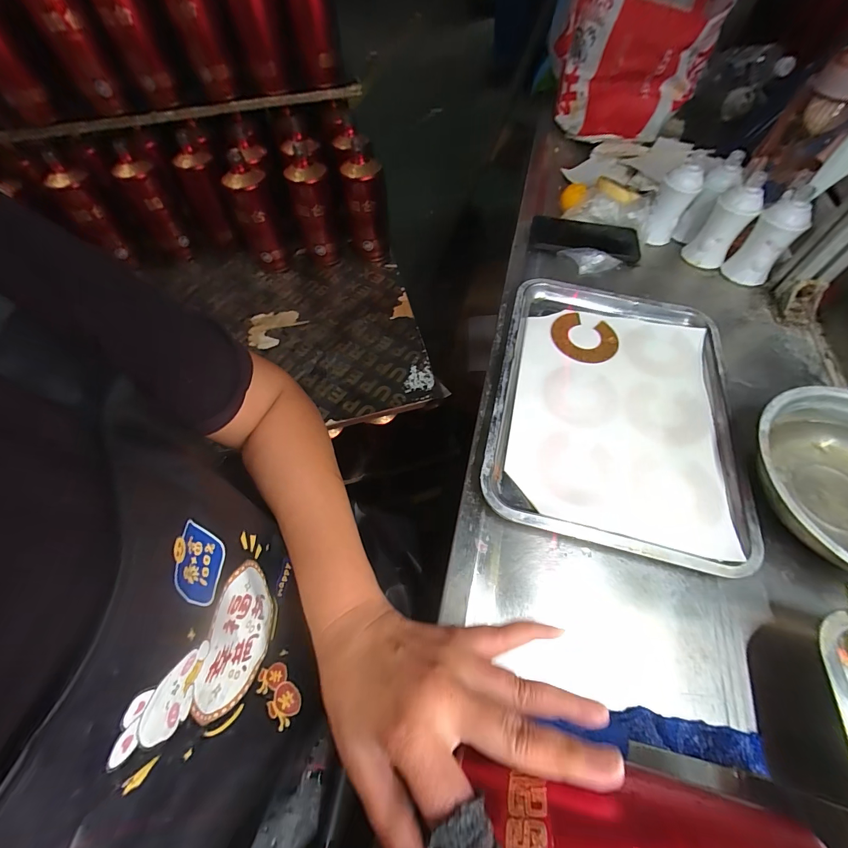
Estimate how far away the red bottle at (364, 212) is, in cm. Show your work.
Endpoints: (356, 147), (373, 263)
Actual size ≈ 23.3 cm
Apparent size = √((373 − 356)² + (263 − 147)²) = 117 px
Focal length ≈ 370 px
Depth = focal length × actual size / apparent size = 370 × 23.3 / 117 = 73.7 cm
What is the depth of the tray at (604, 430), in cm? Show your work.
Endpoints: (480, 476), (762, 535)
Actual size ≈ 32.5 cm
Apparent size = √((762 − 480)² + (535 − 476)²) = 288 px
Depth = focal length × actual size / apparent size = 370 × 32.5 / 288 = 41.8 cm
